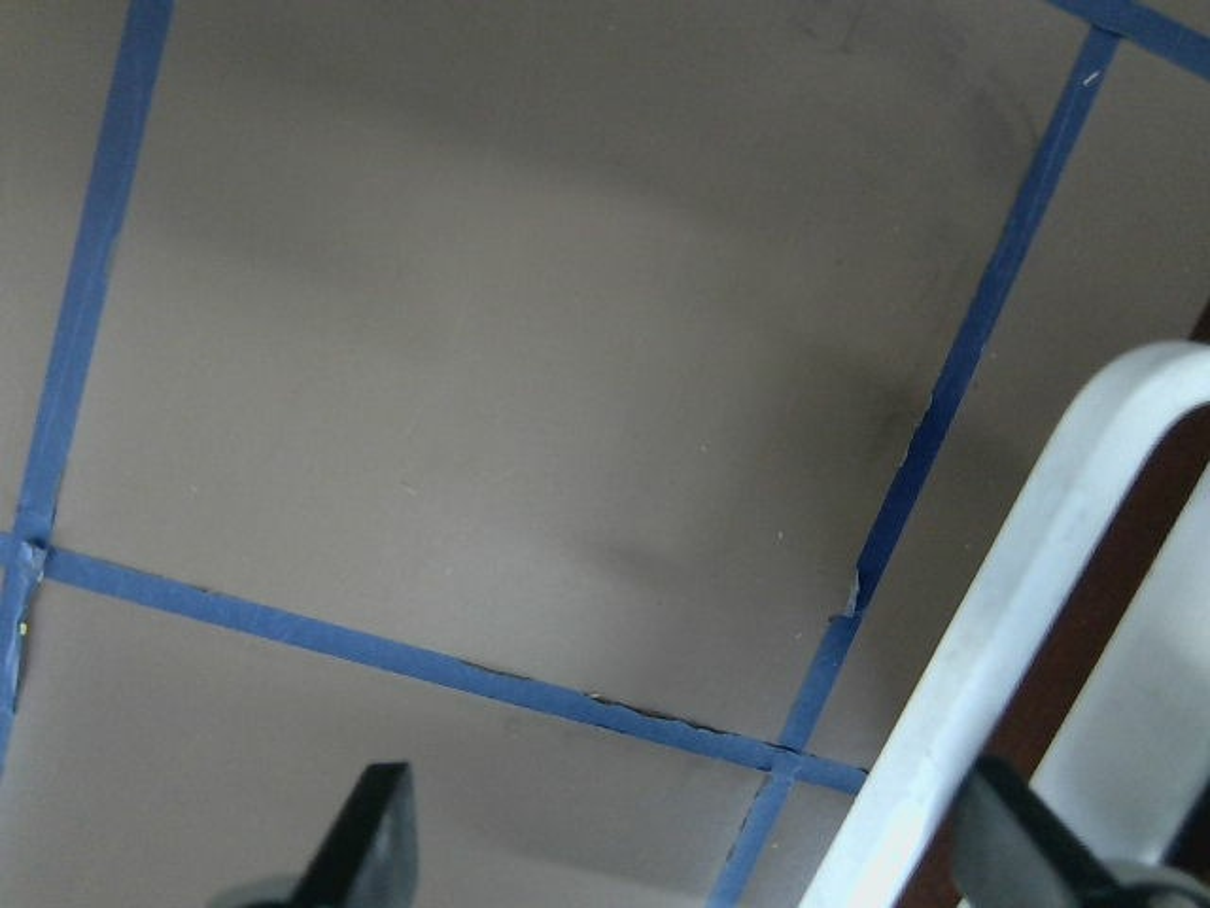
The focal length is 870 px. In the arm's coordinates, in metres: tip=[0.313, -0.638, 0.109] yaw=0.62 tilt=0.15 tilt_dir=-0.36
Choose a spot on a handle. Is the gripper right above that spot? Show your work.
Handle: pixel (1023, 625)
Where the gripper would land: (618, 567)
Gap right in the image ≈ 0.059 m
Gap up in the image ≈ 0.031 m, after correcting for the viewing angle (in raw pixels, the point is below the landing spot)
Image right, in the arm's axes = (cos(yaw), sin(yaw)) = (cos(0.62), sin(0.62)) = (0.814, 0.581)
Image up, in the arm's axes = (-sin(yaw), cos(yaw)) = (-0.581, 0.814)
Move = gap right × image right + gap up × image up = 0.059 × (0.814, 0.581) + 0.031 × (-0.581, 0.814) = (0.030, 0.060) m
Goal = tip + move = (0.313, -0.638) + (0.030, 0.060) = (0.343, -0.578) m
Length of the move = √(0.030² + 0.060²) = 0.067 m
Lined up (within 0.02 m)? 0.067 ≥ 0.02, so no
